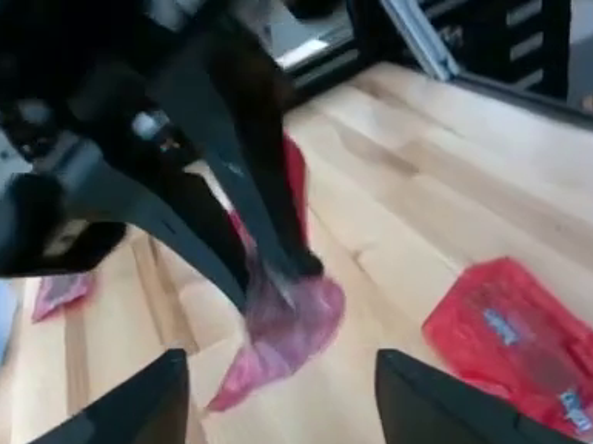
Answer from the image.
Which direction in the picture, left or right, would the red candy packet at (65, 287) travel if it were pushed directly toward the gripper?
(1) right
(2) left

1

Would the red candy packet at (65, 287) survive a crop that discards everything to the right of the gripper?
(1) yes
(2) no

1

